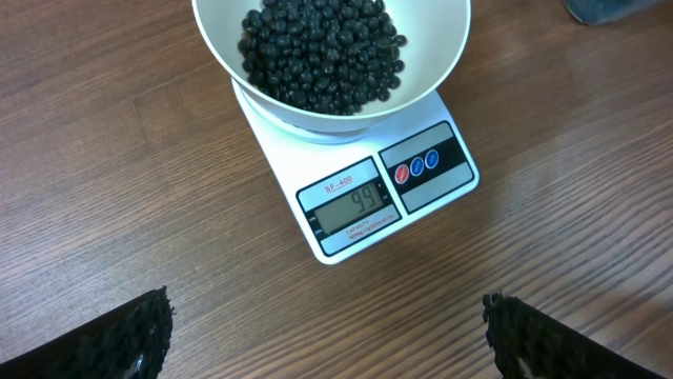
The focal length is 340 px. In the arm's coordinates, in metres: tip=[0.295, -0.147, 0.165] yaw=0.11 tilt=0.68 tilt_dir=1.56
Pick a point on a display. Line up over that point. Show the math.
Display: pixel (355, 204)
Going straight down, the gripper lands at: (314, 281)
Gap right in the picture ≈ 0.031 m
Gap up in the picture ≈ 0.058 m
Picture right, in the arm's axes = (cos(yaw), sin(yaw)) = (cos(0.11), sin(0.11)) = (0.994, 0.110)
Picture up, in the arm's axes = (-sin(yaw), cos(yaw)) = (-0.110, 0.994)
Move = gap right × picture right + gap up × picture up = 0.031 × (0.994, 0.110) + 0.058 × (-0.110, 0.994) = (0.024, 0.061) m
New position = tip + move = (0.295, -0.147) + (0.024, 0.061) = (0.319, -0.086) m
Distance to move = √(0.024² + 0.061²) = 0.066 m
Lined up before the move (within 0.02 m)? 0.066 ≥ 0.02, so no
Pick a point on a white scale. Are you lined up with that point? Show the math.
White scale: pixel (365, 180)
Going straight down, the gripper lands at: (314, 281)
Gap right in the picture ≈ 0.037 m
Gap up in the picture ≈ 0.076 m
Picture right, in the arm's axes = (cos(yaw), sin(yaw)) = (cos(0.11), sin(0.11)) = (0.994, 0.110)
Picture up, in the arm's axes = (-sin(yaw), cos(yaw)) = (-0.110, 0.994)
Move = gap right × picture right + gap up × picture up = 0.037 × (0.994, 0.110) + 0.076 × (-0.110, 0.994) = (0.028, 0.080) m
New position = tip + move = (0.295, -0.147) + (0.028, 0.080) = (0.323, -0.067) m
Distance to move = √(0.028² + 0.080²) = 0.085 m
Lined up (within 0.02 m)? 0.085 ≥ 0.02, so no
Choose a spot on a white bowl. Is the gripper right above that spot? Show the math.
White bowl: pixel (431, 20)
Going straight down, the gripper lands at: (314, 281)
Gap right in the picture ≈ 0.078 m
Gap up in the picture ≈ 0.183 m
Picture right, in the arm's axes = (cos(yaw), sin(yaw)) = (cos(0.11), sin(0.11)) = (0.994, 0.110)
Picture up, in the arm's axes = (-sin(yaw), cos(yaw)) = (-0.110, 0.994)
Move = gap right × picture right + gap up × picture up = 0.078 × (0.994, 0.110) + 0.183 × (-0.110, 0.994) = (0.057, 0.190) m
New position = tip + move = (0.295, -0.147) + (0.057, 0.190) = (0.352, 0.043) m
Distance to move = √(0.057² + 0.190²) = 0.198 m
Lined up (within 0.02 m)? 0.198 ≥ 0.02, so no
